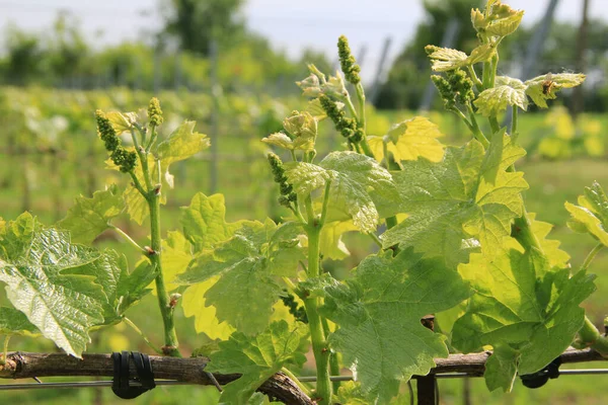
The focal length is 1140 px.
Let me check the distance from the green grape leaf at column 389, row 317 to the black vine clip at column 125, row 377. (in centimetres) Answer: 17.8cm
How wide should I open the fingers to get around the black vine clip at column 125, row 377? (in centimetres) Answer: 2.6cm
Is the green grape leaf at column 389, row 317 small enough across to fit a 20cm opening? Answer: Yes
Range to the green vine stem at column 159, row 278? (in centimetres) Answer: 77.2cm
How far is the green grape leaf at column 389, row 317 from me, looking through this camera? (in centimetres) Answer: 70.7cm
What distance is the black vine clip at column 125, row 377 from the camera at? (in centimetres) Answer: 74.3cm
